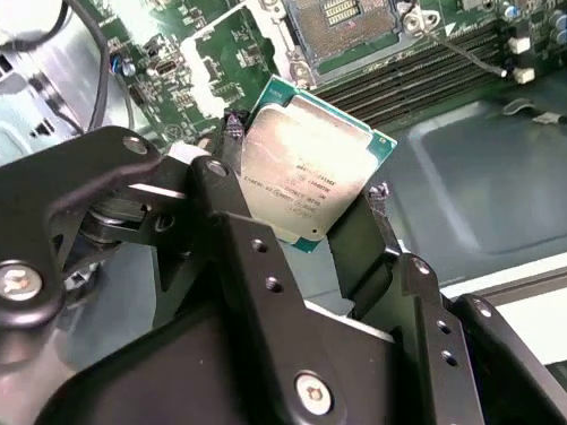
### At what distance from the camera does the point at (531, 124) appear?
Around 26.4 cm.

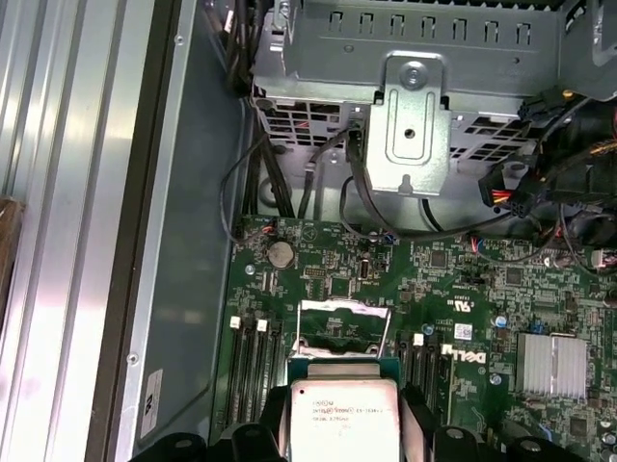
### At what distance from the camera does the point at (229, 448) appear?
Around 10.6 cm.

